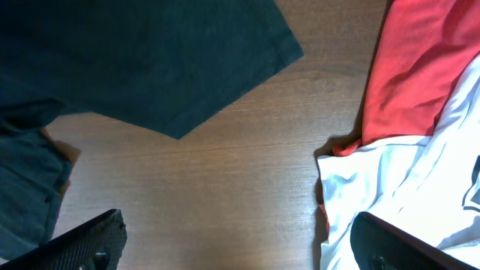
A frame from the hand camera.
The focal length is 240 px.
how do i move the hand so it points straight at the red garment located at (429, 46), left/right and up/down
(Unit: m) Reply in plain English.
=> The in-plane displacement between the gripper axis and the red garment located at (429, 46) amounts to 0.202 metres right and 0.050 metres up.
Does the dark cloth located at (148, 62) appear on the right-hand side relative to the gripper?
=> nope
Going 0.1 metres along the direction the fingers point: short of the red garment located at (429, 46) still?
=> yep
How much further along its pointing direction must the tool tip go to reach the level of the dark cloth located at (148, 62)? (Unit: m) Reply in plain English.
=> In the pointing direction, the distance still to close between the jaws and the dark cloth located at (148, 62) is 0.213 metres.
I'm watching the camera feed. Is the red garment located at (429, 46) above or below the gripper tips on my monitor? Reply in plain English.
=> In the photo, the red garment located at (429, 46) is above the gripper tips.
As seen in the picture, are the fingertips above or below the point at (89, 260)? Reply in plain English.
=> In the picture, the fingertips are above the point at (89, 260).
